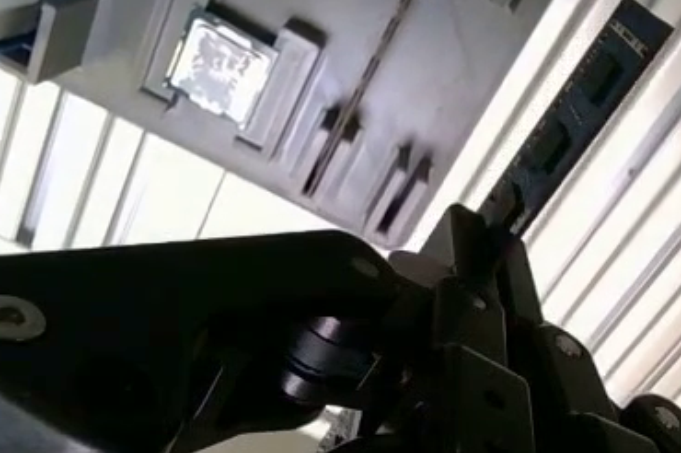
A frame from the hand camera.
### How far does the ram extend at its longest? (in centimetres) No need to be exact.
5

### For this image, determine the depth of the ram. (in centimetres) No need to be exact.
13

